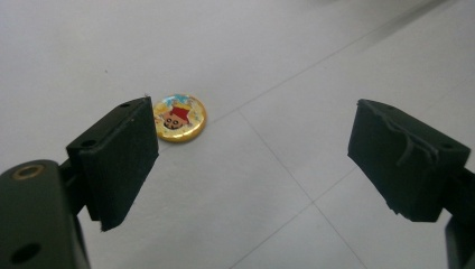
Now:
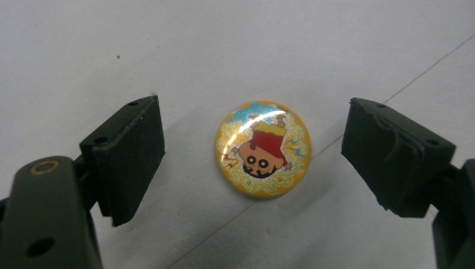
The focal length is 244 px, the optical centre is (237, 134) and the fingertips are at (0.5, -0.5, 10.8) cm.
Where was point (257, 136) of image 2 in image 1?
[175, 109]
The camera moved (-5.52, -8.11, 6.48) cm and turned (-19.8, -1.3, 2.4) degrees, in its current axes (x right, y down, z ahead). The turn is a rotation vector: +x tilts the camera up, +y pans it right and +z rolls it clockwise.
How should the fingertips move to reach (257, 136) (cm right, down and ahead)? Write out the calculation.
In image 1: (175, 109)
Lens distortion: small
Corrected for the turn = (175, 109) rotated by (19.8, 1.3, -2.4) degrees = (172, 20)
Shift in y = 20 - 136 = -116 px
Pixels from centre = 20 - 134 = -114 px
Depth = (focal length * move down - pixels from centre * move ahead) / shift = (244 * (-8.11) - (-114) * 6.48) / (-116) = (-1978.84 - (-738.72)) / (-116) = -1240.12 / (-116) = 10.7 cm
Right of the camera = (x - centre x) * depth / focal length = (257 - 237) * 10.7 / 244 = 0.9 cm
Down from the camera = (y - centre y) * depth / focal length = (136 - 134) * 10.7 / 244 = 0.1 cm
Offset = (right, down, depth) - fingertips = (0.9, 0.1, 10.7) - (0.5, -0.5, 10.8) = (0.4, 0.6, -0.1) cm
Between the fingers? yes
